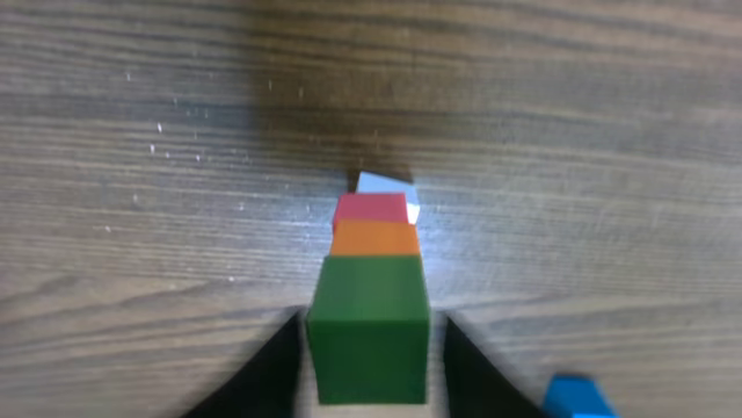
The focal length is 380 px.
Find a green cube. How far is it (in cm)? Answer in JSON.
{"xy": [369, 314], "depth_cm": 8.2}
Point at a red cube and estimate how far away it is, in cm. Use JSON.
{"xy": [371, 211], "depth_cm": 13.2}
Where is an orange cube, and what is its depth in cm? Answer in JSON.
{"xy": [373, 238], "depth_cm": 11.4}
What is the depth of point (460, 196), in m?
0.18
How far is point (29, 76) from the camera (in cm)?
16.0
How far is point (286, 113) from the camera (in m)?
0.16
